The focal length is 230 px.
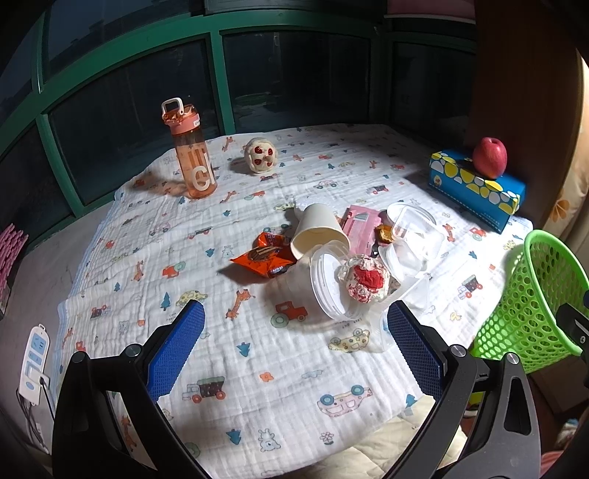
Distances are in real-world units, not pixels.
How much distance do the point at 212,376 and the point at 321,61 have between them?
885mm

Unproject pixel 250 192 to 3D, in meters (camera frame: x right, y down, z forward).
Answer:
(-0.102, -0.099, 0.487)

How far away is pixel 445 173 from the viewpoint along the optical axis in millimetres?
399

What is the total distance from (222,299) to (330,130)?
685 mm

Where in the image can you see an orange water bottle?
(191, 162)

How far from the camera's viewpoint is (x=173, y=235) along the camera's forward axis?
0.392 m

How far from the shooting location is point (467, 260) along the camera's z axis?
0.963ft

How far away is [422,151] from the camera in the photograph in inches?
24.67

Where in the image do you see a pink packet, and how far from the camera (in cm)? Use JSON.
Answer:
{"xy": [359, 221], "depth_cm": 36.2}

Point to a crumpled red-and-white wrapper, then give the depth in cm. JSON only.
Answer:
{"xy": [364, 278], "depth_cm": 24.0}

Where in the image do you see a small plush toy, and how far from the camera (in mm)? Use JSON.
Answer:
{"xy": [260, 155], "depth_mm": 508}

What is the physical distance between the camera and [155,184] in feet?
1.871

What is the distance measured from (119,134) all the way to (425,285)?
848 millimetres

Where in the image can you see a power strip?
(33, 363)

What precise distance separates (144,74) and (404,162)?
2.611 ft

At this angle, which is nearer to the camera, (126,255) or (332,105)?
(126,255)

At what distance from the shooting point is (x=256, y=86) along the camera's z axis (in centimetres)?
59.4

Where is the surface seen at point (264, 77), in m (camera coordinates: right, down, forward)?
(-0.100, -0.509, 0.583)

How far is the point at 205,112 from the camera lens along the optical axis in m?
0.578

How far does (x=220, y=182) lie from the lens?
0.537 m

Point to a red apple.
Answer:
(490, 157)

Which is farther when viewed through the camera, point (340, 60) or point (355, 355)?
point (340, 60)
